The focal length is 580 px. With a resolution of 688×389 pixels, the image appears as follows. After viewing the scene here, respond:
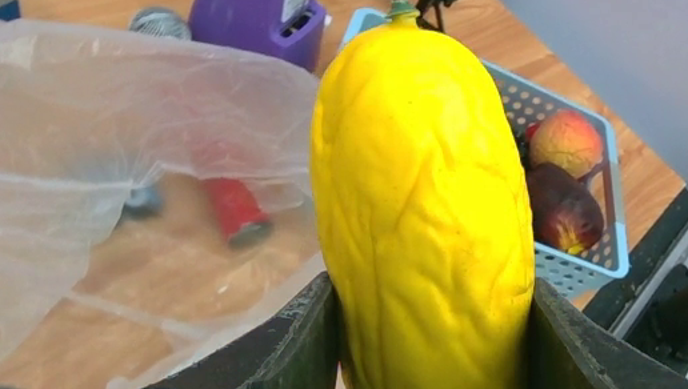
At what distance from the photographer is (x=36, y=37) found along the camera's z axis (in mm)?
293

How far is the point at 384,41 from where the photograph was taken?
11.4 centimetres

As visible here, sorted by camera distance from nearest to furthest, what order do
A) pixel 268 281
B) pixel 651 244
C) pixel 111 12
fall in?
pixel 268 281 < pixel 111 12 < pixel 651 244

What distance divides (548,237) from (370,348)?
376 mm

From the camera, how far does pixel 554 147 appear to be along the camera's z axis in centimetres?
49.7

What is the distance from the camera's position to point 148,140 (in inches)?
13.64

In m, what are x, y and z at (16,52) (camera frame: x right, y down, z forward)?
(-0.149, -0.065, 0.295)

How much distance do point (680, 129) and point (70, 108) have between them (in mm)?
747

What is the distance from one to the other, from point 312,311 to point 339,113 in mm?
39

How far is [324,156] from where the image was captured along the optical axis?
0.119m

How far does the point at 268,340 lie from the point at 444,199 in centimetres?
3.9

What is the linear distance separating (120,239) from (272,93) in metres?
0.199

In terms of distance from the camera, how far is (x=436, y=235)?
0.343 ft

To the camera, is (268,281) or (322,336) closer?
(322,336)

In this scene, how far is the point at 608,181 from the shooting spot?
532 mm

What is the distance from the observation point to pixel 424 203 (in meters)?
0.105

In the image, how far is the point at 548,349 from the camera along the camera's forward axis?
10.2cm

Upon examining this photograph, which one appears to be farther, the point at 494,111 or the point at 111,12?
the point at 111,12

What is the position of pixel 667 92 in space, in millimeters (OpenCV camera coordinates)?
(447, -143, 743)

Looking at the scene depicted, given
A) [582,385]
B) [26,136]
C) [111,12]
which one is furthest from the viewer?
[111,12]

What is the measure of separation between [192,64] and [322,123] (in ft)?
0.666

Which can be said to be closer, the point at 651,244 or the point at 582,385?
the point at 582,385

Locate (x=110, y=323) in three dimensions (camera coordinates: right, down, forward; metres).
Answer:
(-0.153, 0.086, 0.408)
